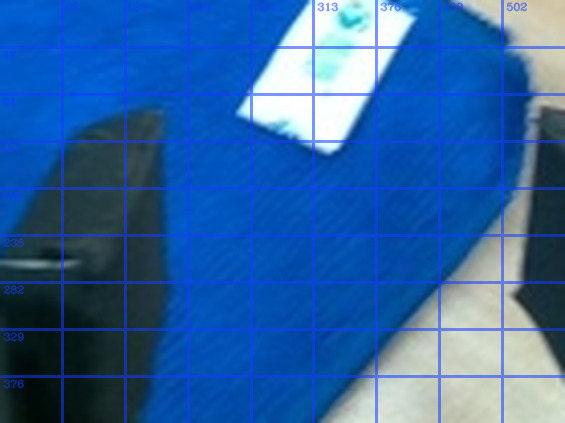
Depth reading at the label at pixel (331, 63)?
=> About 17.1 cm
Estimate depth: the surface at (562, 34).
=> About 17.8 cm
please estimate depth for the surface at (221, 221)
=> About 16.3 cm
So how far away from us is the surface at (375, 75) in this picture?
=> About 16.9 cm
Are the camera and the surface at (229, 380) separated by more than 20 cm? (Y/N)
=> N
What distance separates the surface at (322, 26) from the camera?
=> About 17.5 cm
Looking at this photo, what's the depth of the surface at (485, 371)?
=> About 15.4 cm
